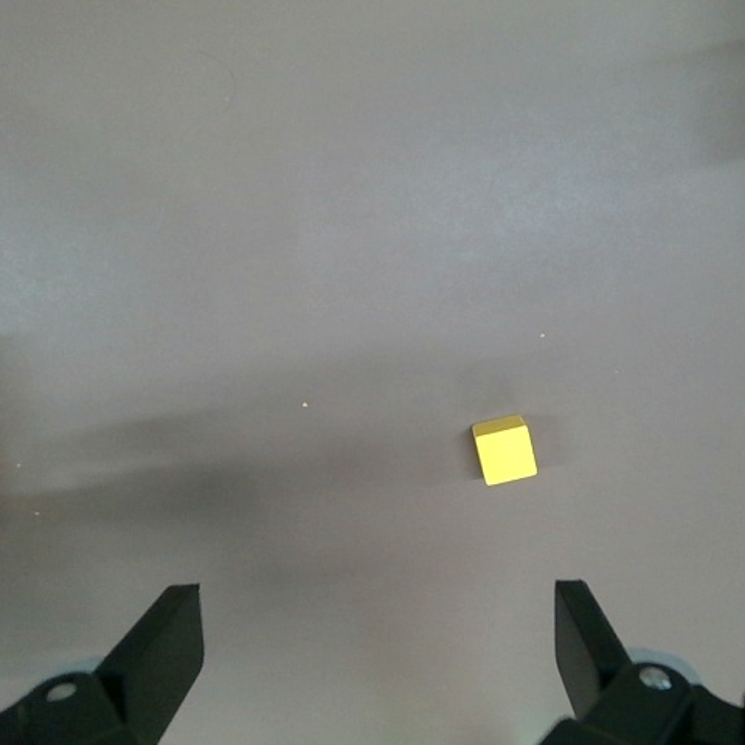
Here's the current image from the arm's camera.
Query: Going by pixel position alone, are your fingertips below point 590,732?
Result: no
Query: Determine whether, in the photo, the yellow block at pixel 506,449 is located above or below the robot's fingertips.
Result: above
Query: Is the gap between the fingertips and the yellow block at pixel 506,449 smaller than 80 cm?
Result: yes
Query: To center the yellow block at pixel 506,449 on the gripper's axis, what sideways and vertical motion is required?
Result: 9.6 cm to the right; 5.5 cm down
